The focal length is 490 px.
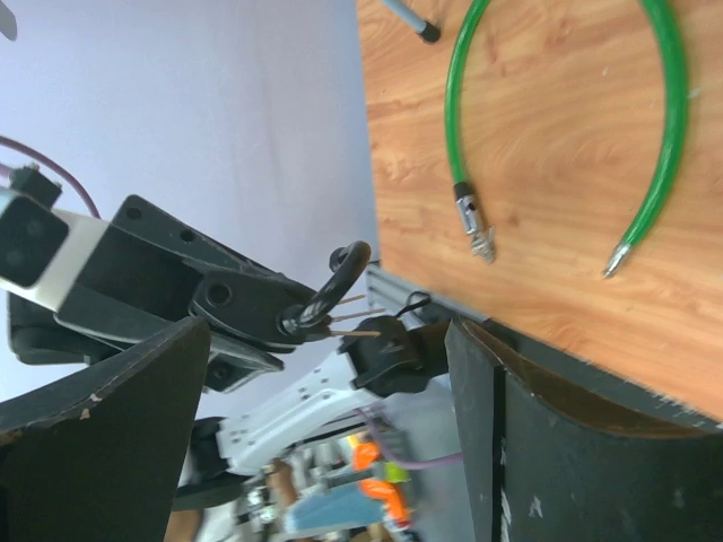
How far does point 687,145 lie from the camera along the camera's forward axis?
31.6 centimetres

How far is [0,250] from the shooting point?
8.89 inches

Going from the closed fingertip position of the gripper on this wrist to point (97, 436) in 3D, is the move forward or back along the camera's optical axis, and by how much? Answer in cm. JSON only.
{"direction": "back", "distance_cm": 6.9}

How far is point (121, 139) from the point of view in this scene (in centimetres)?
69.1

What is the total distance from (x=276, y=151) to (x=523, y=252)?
0.45 meters

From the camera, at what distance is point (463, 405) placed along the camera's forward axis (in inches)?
4.82

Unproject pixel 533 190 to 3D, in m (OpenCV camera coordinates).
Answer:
(0.158, -0.074, 0.453)

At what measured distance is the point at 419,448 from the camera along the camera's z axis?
2.658ft

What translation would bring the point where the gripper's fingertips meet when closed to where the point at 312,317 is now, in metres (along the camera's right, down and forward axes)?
(-0.009, 0.003, 0.058)

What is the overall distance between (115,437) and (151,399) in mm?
16

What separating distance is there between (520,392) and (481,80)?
0.47 metres

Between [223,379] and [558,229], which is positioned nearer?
[223,379]

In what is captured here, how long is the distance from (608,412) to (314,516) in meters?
1.01

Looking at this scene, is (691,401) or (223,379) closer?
(223,379)

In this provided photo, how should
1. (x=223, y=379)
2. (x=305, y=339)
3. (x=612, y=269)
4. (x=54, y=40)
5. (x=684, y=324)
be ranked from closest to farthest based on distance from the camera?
(x=305, y=339)
(x=223, y=379)
(x=684, y=324)
(x=612, y=269)
(x=54, y=40)

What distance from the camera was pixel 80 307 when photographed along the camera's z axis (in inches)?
9.48

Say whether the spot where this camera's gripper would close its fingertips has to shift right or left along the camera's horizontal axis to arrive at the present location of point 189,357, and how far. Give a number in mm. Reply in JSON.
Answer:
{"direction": "left", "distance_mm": 33}

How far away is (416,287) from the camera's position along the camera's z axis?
2.347ft

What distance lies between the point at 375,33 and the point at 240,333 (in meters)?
0.60

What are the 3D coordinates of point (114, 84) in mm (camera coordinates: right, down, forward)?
(-354, -268, 675)

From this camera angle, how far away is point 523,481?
0.08 meters

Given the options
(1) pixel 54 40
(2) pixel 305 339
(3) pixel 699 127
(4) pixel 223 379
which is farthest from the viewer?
(1) pixel 54 40

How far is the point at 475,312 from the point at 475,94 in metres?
0.24

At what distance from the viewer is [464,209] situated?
1.739 feet

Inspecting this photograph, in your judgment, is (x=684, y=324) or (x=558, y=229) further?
(x=558, y=229)

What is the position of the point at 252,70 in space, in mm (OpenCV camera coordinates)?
(-169, -309, 737)

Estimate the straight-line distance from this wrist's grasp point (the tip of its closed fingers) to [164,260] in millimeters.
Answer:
146
